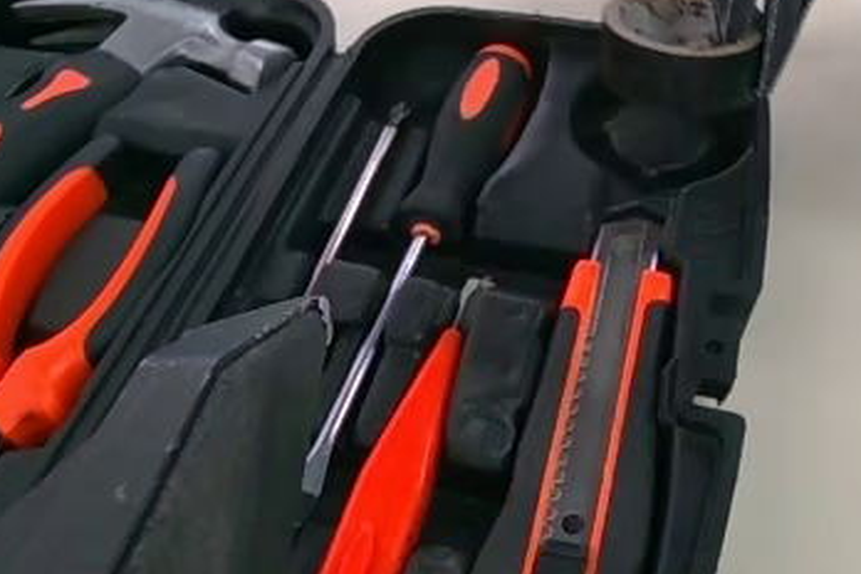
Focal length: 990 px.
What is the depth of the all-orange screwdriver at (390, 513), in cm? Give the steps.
Physical size ≈ 1.8 cm
Opposite edges: (348, 498), (420, 525)
Size in the image = √((420 − 348)² + (525 − 498)²) = 77 px
Depth = focal length × physical size ÷ size in the image = 990 × 1.8 ÷ 77 = 23.1 cm
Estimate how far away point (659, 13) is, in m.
0.297
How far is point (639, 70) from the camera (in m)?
0.293
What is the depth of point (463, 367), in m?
0.251
